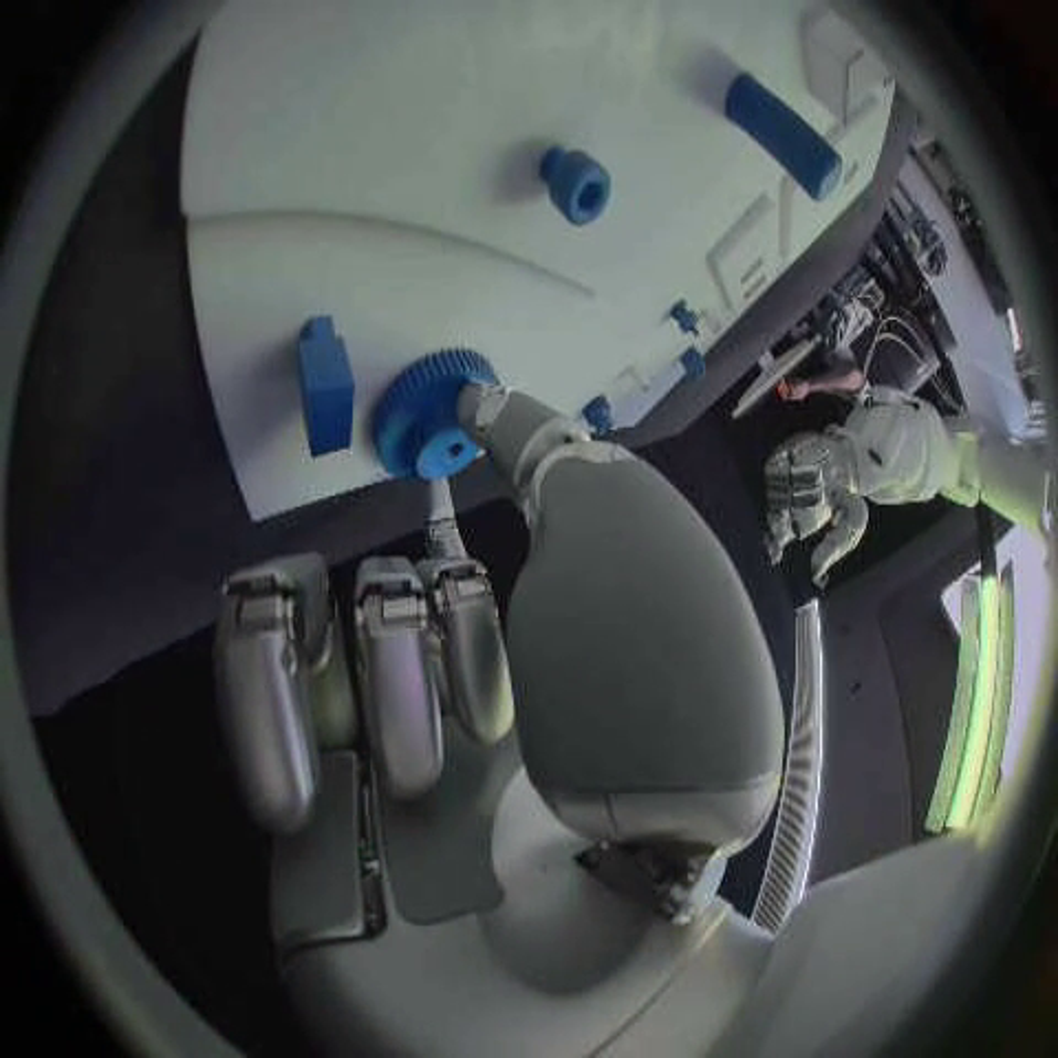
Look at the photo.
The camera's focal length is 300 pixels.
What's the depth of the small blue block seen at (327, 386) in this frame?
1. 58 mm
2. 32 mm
1
